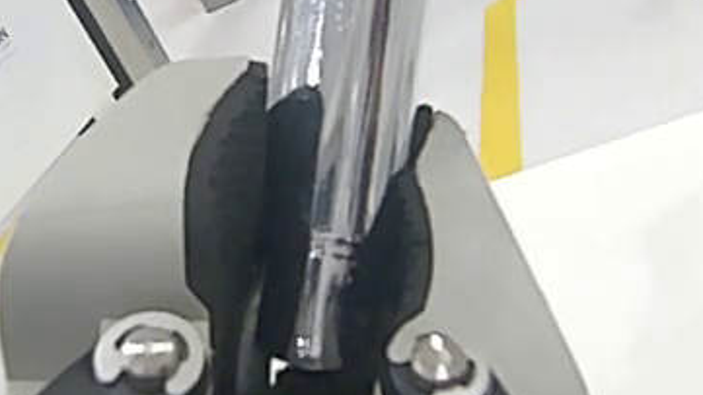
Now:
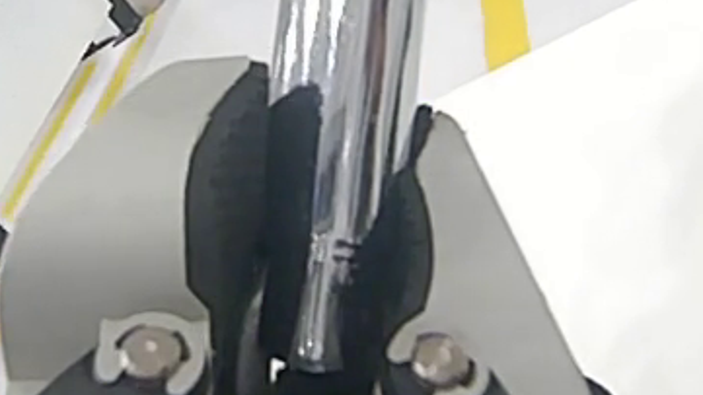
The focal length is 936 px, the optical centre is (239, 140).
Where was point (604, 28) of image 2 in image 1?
[597, 153]
